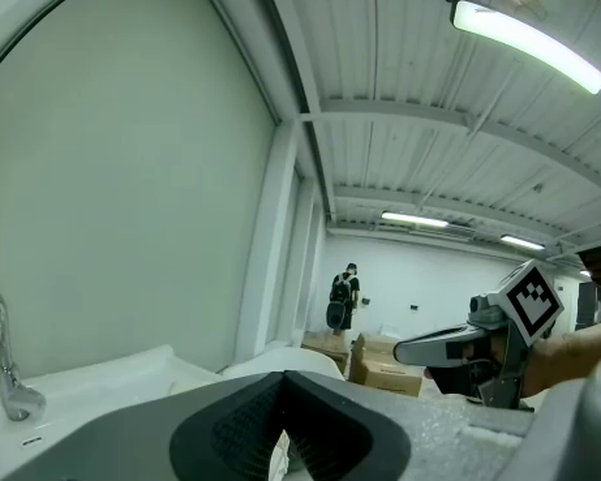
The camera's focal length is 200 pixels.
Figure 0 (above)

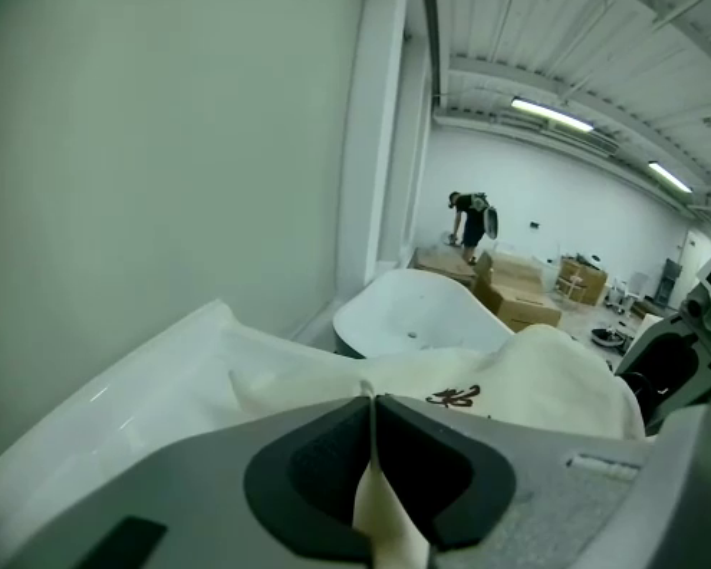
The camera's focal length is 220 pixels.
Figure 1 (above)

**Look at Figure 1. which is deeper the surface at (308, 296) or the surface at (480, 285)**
the surface at (480, 285)

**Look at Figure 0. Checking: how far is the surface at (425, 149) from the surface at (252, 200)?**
~2.17 meters

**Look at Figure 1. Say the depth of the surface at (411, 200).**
~2.57 meters

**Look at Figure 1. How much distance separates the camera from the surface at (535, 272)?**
~1.65 meters

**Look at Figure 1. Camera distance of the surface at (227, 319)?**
~0.32 meters

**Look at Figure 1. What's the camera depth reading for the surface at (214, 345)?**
~0.29 meters

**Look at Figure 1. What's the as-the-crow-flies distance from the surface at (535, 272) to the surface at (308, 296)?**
~2.02 meters

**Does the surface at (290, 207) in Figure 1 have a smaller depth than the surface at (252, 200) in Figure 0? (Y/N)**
Y

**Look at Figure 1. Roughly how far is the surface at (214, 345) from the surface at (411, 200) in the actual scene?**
~2.71 meters

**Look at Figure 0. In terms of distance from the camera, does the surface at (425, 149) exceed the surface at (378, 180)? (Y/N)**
N

